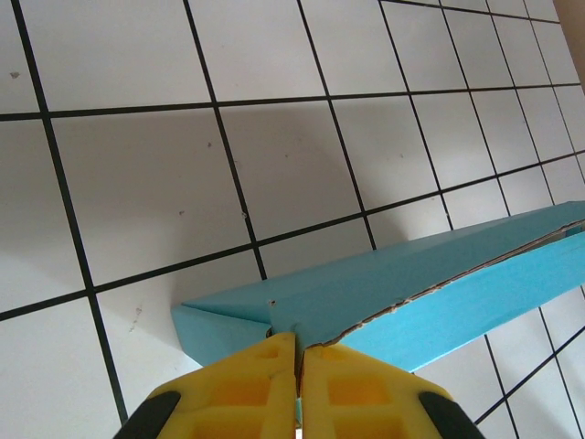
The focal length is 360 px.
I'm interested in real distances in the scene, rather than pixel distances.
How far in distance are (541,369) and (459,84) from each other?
1.021 ft

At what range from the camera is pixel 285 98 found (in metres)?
0.28

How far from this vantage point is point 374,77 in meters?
0.33

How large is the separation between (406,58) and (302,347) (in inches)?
13.87

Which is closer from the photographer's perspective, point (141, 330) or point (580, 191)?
point (141, 330)

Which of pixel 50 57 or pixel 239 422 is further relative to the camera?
pixel 50 57

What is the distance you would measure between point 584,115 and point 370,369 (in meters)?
0.65

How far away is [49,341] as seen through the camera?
180 millimetres

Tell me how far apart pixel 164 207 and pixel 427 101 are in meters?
0.28

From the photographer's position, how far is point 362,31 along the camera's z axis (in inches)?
13.11

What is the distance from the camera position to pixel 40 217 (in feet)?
0.62

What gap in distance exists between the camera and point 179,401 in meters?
0.06

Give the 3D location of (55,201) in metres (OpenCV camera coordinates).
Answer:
(-0.126, -0.011, 0.192)

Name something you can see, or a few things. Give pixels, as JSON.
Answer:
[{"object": "paper box", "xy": [411, 283]}]

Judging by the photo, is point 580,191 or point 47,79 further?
point 580,191

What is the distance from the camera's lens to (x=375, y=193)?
0.995 feet

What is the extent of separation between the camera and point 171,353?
0.21 metres

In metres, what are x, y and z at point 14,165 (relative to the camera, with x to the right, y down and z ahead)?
(-0.144, -0.029, 0.186)
